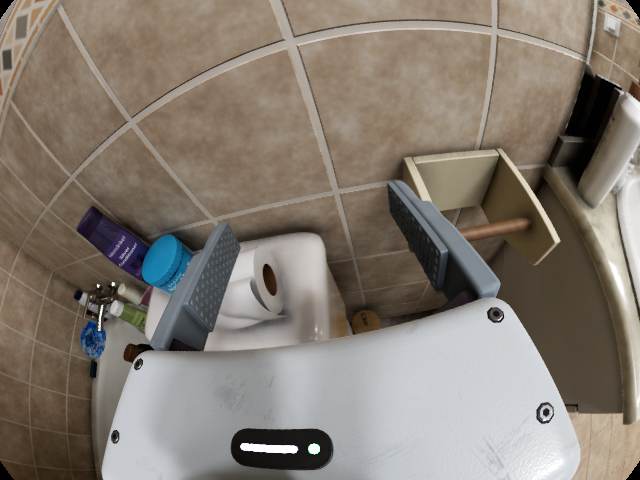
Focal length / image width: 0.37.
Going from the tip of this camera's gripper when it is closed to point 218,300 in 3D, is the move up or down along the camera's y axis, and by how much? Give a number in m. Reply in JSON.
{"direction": "down", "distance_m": 0.046}

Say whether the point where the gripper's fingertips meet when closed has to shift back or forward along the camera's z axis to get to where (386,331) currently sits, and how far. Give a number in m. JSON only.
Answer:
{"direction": "back", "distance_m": 0.099}

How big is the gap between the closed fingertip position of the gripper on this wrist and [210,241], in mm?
62

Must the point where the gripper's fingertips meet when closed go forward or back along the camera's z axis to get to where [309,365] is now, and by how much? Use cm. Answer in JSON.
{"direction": "back", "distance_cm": 10.3}

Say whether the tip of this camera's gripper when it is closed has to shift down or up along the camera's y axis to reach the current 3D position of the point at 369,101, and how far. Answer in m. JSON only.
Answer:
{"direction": "up", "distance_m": 0.123}

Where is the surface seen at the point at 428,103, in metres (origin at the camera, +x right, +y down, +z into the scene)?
(0.114, -0.143, 0.199)

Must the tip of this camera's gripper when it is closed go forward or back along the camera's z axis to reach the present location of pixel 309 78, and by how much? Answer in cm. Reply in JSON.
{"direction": "forward", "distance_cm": 3.6}

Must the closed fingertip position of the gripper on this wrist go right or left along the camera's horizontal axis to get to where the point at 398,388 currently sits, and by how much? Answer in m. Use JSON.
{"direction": "right", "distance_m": 0.021}

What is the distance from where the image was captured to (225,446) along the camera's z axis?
0.096 feet

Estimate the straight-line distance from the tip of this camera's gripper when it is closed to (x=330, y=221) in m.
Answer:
0.224

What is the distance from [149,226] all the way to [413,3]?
48.9 cm

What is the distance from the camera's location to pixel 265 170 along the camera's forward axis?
275 mm

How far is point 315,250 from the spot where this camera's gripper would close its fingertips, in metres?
0.197

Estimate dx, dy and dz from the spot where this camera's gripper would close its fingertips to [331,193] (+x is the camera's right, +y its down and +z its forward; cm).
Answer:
(2.3, -4.9, 17.1)

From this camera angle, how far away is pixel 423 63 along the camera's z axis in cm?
16.2

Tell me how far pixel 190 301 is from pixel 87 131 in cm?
31.0

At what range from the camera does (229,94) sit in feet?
0.612

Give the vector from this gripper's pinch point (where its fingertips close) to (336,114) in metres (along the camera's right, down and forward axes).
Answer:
(0.024, -0.113, 0.070)

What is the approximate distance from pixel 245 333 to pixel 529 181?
0.517 meters

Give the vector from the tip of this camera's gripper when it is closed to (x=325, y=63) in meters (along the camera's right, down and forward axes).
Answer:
(0.012, -0.143, 0.023)
